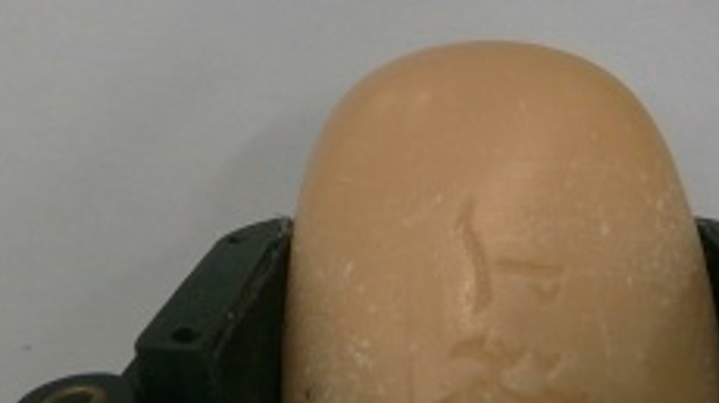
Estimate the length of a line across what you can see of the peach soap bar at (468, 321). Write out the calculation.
Physical size ≈ 5.1 cm
Edges: (289, 321), (714, 321)
Size in the image = 714 - 289 = 425 px
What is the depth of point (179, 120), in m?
0.151
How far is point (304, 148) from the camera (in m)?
0.149
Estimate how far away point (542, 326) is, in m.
0.072
